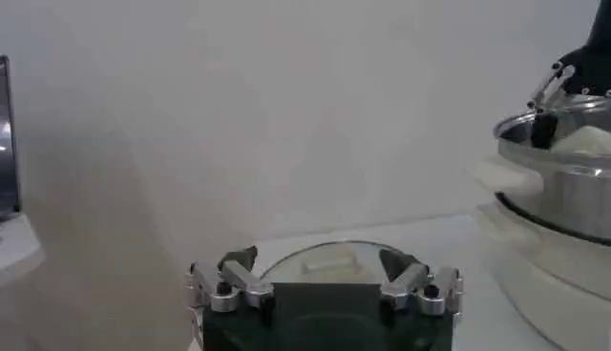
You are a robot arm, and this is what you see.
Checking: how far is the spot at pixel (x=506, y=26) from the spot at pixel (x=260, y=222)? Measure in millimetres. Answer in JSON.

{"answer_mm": 603}

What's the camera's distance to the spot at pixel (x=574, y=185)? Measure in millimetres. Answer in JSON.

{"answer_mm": 258}

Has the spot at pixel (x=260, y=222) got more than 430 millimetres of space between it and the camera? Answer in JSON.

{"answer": true}

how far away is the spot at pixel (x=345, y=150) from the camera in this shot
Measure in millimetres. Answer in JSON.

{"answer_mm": 634}

